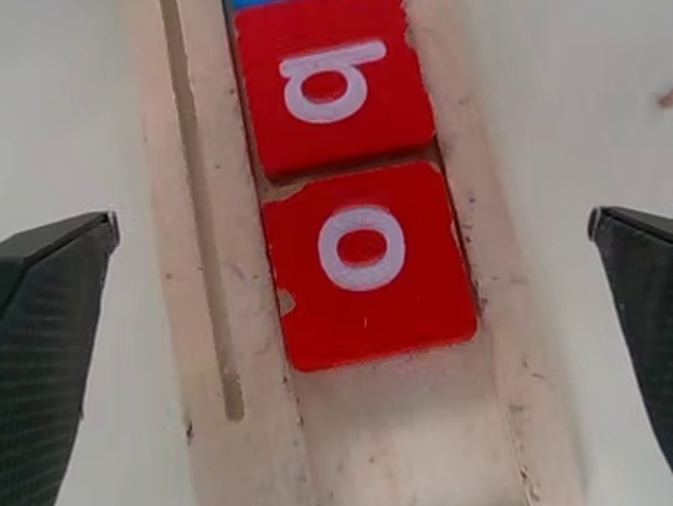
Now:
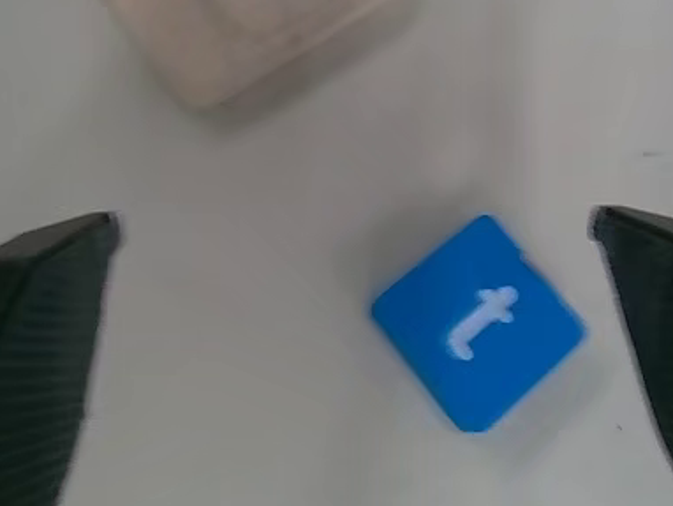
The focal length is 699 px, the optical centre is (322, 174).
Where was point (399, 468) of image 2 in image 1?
out of view
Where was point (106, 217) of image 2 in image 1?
on the gripper
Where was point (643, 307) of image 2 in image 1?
on the gripper
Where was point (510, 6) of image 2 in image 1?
out of view
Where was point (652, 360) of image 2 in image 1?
on the gripper
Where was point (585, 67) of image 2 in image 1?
out of view
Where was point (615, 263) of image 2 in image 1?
on the gripper
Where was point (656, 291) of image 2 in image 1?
on the gripper
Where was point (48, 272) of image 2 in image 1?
on the gripper
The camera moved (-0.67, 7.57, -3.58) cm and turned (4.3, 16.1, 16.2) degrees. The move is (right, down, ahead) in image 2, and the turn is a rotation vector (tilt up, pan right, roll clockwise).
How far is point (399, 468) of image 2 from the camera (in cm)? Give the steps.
Same point in image 1: out of view, so can't triangulate
Estimated depth ≈ 14.7 cm
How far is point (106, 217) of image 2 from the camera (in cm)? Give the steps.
Same point in image 1: it moves with the camera, so can't triangulate
Estimated depth ≈ 10.2 cm
